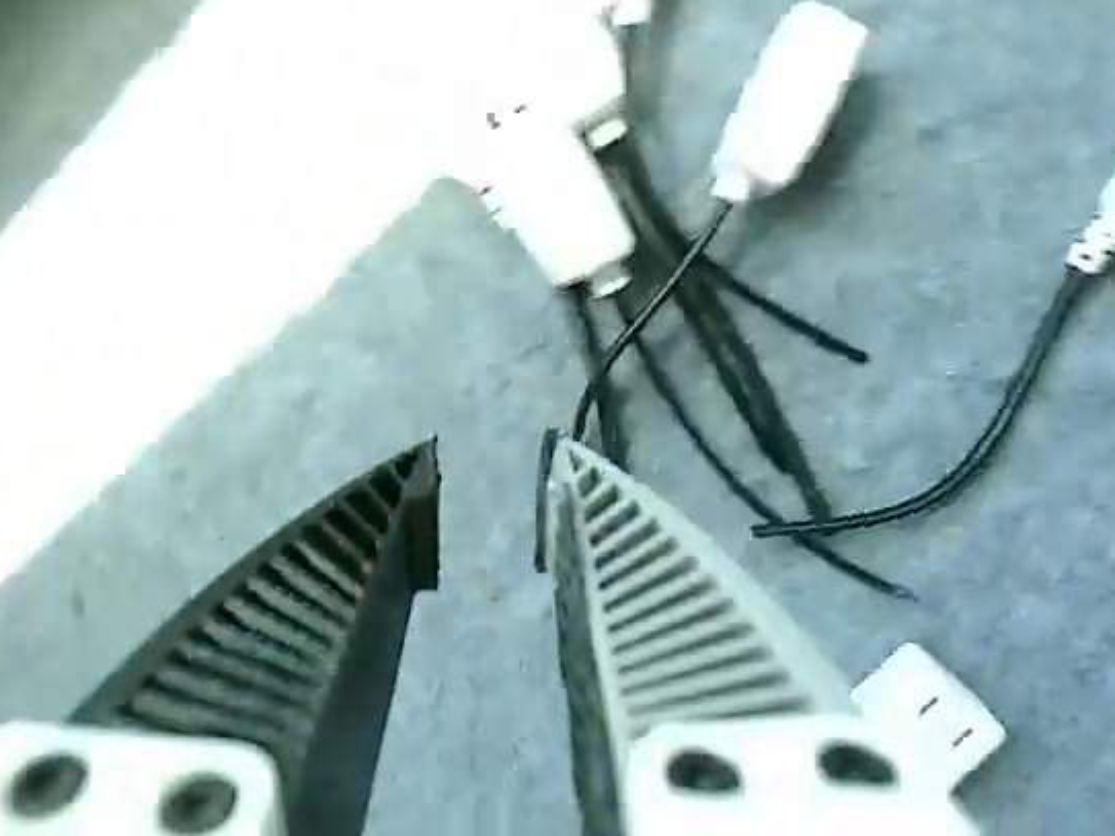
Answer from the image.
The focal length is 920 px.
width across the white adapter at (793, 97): 2.6 centimeters
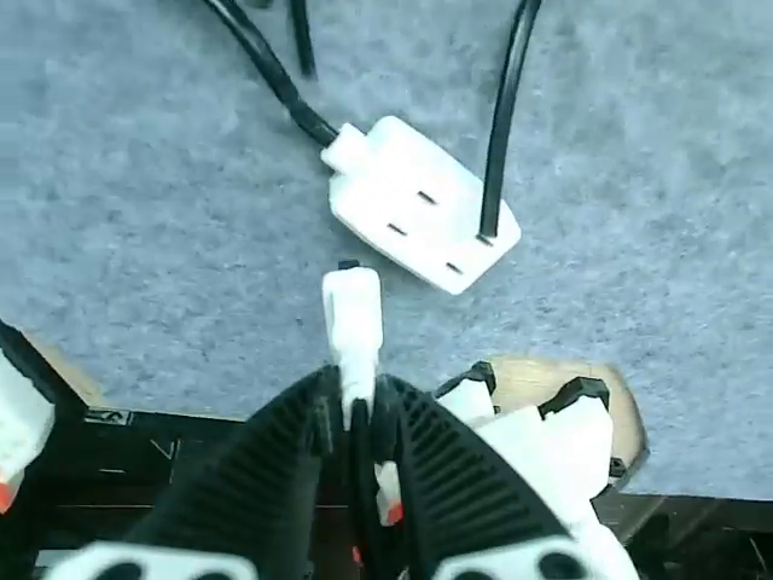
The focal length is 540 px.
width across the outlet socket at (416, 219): 3.2 centimeters
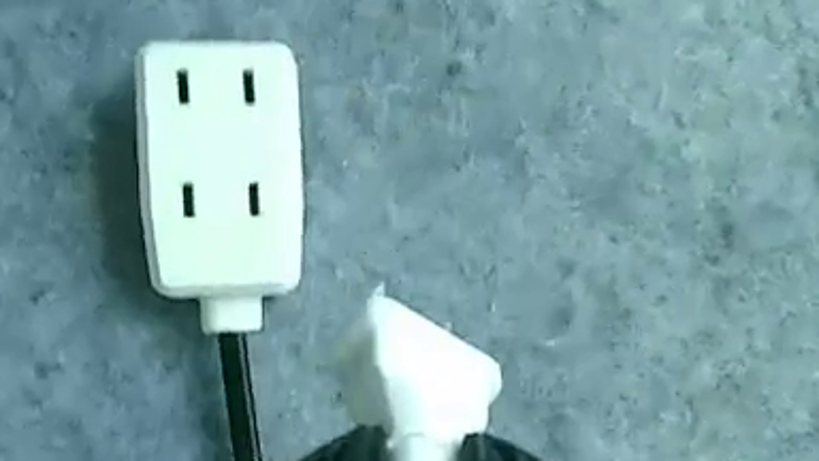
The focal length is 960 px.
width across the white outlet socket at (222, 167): 2.9 centimeters
